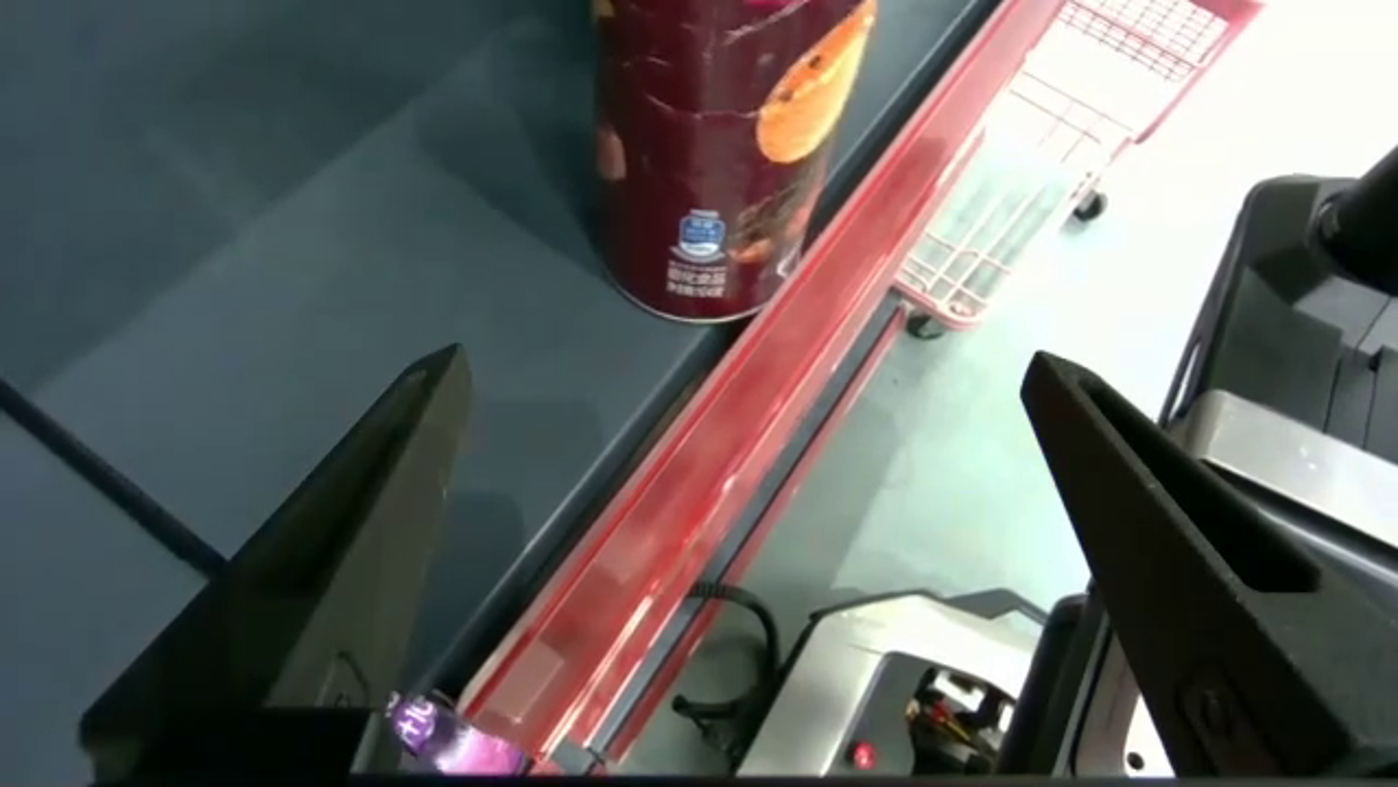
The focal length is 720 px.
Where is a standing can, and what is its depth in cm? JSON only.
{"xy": [708, 151], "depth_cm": 16.5}
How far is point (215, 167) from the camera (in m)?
0.24
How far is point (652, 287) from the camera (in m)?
0.22
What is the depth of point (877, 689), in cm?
89.4
